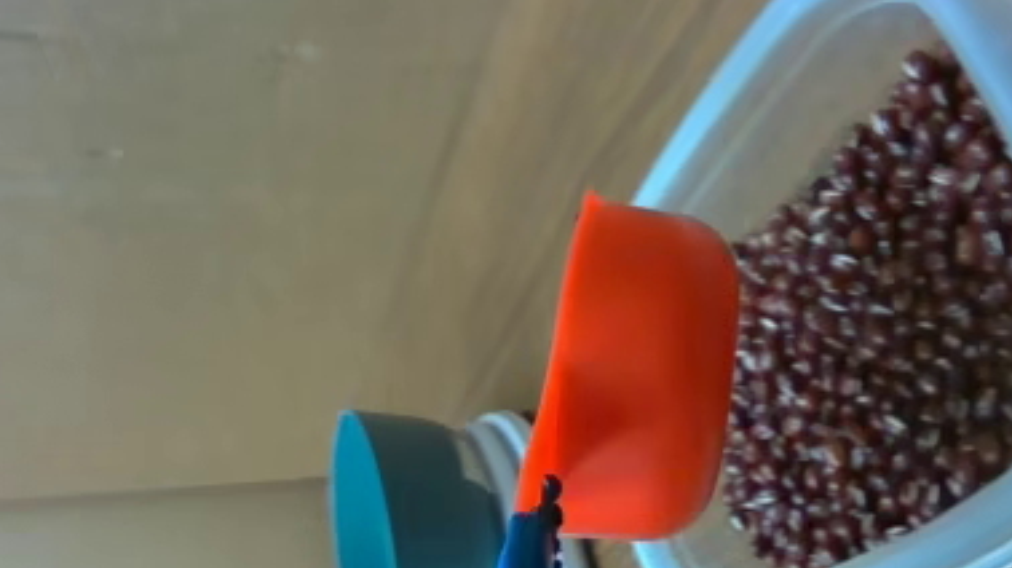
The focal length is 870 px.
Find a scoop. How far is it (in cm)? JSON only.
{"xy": [633, 419], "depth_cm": 13.7}
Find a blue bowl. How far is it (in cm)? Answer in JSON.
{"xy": [418, 531], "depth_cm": 41.7}
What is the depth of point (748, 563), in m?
0.242
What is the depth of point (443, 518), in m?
0.428
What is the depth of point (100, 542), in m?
1.149
